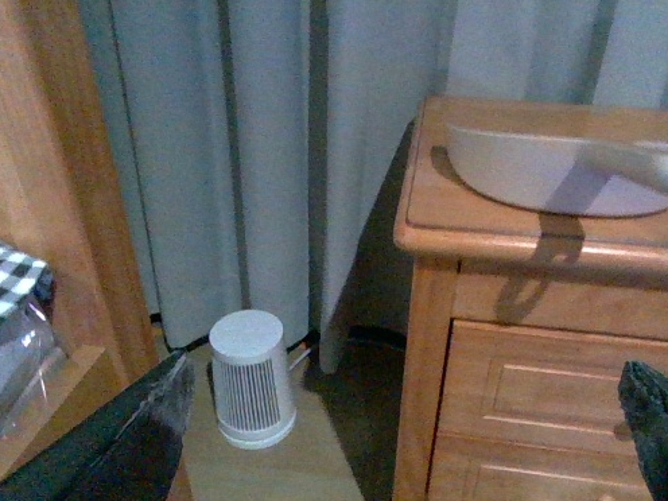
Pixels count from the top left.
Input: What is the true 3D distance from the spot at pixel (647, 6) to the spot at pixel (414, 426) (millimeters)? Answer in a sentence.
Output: Measured in 3D, the distance from the spot at pixel (647, 6) to the spot at pixel (414, 426) is 549 millimeters.
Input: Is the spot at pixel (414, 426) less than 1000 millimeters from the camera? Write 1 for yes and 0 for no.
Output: 1
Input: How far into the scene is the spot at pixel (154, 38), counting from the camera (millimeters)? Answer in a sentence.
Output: Along the camera's viewing axis, the spot at pixel (154, 38) is 721 millimeters out.
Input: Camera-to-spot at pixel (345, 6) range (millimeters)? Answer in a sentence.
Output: The camera is separated from the spot at pixel (345, 6) by 645 millimeters.
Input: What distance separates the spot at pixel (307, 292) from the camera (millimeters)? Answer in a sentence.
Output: Along the camera's viewing axis, the spot at pixel (307, 292) is 920 millimeters out.
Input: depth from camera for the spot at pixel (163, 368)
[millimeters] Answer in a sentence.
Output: As far as I can tell, the spot at pixel (163, 368) is 93 millimeters from the camera.
